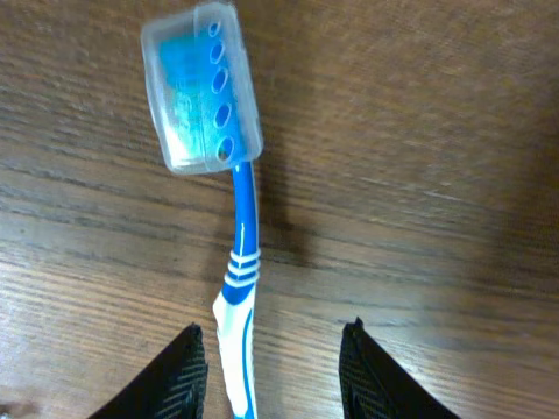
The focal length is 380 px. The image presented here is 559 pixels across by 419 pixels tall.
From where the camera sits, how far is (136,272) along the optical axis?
112mm

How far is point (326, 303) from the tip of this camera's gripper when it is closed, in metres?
0.03

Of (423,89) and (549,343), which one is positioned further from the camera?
(549,343)

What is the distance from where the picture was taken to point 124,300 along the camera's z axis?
0.11m

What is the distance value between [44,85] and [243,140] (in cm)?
5.7

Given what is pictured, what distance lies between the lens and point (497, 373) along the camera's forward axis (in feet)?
0.42

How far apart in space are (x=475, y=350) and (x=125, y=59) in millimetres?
138

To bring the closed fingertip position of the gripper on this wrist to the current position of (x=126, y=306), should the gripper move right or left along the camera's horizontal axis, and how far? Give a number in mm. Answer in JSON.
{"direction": "left", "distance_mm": 45}

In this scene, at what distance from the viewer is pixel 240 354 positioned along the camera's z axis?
0.11 metres

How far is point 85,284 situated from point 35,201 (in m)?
0.03

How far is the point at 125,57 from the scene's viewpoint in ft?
0.32

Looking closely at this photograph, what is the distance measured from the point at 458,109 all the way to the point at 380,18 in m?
0.03

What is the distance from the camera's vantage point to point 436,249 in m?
0.12

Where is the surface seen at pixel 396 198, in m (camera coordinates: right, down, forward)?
(0.034, -0.003, 0.110)

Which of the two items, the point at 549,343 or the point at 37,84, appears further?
the point at 549,343

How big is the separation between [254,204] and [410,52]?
0.06 meters

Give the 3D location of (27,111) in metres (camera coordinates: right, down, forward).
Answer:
(-0.067, -0.026, 0.099)

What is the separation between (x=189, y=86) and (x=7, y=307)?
0.293 feet

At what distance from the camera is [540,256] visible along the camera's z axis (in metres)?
0.12

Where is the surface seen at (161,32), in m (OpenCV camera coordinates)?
(-0.026, -0.039, 0.082)

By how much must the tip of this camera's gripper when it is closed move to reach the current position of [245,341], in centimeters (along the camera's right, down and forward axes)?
(-0.8, 0.5, 1.6)

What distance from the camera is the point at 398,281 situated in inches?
4.59

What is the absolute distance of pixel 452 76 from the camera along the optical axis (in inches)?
4.04

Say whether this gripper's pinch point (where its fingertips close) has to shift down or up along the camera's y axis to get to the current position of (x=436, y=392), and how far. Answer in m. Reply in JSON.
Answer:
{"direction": "down", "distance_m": 0.028}
